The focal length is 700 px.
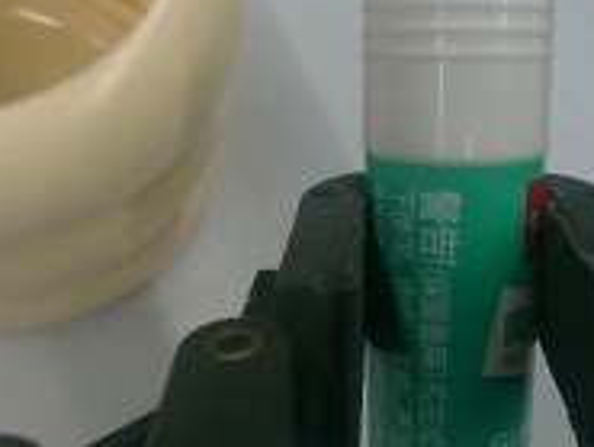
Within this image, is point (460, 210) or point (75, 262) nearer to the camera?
point (460, 210)

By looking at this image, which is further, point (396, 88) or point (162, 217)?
point (162, 217)

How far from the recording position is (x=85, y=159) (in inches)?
4.40

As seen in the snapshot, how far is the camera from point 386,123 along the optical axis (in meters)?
0.09

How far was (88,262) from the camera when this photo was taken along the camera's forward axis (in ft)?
0.50

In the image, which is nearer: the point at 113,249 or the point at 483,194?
the point at 483,194

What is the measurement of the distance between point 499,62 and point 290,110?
147 millimetres

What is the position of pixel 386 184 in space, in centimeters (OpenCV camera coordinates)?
(1.2, -0.5, 9.1)

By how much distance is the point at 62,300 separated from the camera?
0.583 feet

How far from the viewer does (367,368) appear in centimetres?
10.3

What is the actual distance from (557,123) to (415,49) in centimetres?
17.8

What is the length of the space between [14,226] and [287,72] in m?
0.13

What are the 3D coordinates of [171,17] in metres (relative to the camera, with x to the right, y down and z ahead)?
(-0.020, -0.034, 0.117)

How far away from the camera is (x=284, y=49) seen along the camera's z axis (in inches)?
9.14

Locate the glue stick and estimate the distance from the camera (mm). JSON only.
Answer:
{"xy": [454, 130], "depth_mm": 84}

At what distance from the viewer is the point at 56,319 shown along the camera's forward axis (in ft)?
0.62

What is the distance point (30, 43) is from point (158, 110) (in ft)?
0.38

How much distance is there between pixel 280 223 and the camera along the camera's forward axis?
213 millimetres
